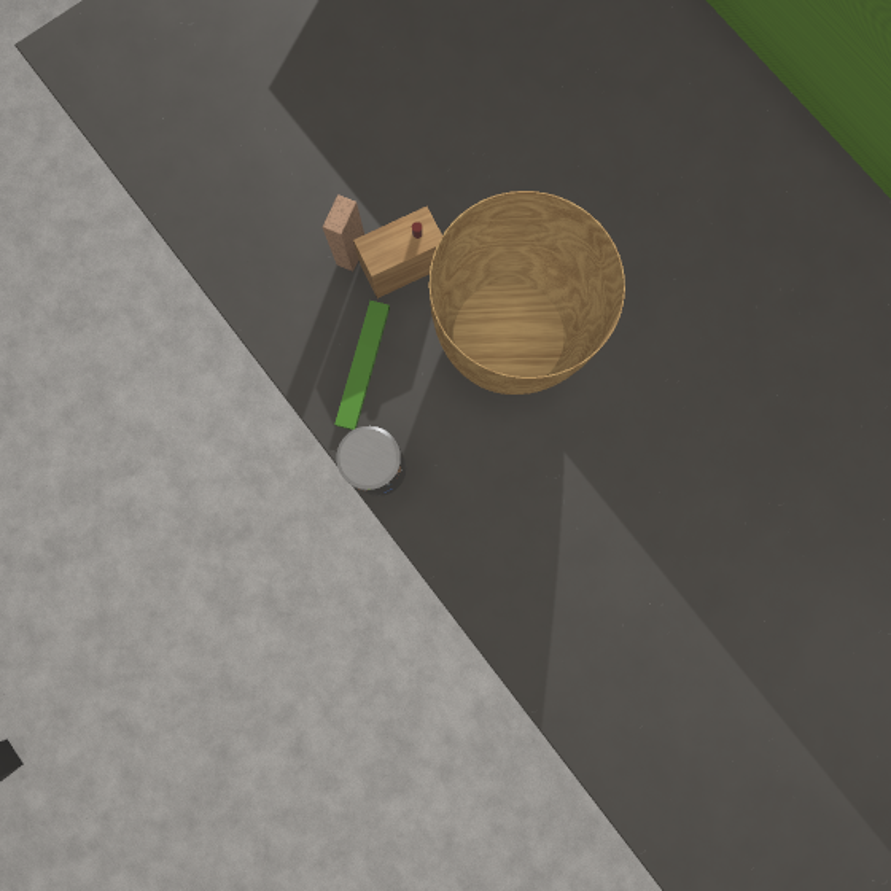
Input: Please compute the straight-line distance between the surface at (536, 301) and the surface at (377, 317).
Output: 8 in.
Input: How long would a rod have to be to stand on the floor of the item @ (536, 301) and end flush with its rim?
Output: 7 in.
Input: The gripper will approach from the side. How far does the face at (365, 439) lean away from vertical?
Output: 89 degrees.
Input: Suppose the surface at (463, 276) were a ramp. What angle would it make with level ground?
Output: 75 degrees.
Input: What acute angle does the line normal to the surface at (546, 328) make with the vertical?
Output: 0 degrees.
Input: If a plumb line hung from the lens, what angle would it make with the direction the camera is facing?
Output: 8 degrees.
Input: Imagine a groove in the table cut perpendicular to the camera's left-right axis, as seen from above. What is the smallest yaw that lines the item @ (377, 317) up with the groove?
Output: 11 degrees.
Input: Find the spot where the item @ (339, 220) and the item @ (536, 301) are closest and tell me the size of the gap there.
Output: 5 in.
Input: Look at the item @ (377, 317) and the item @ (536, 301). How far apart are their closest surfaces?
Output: 3 in.
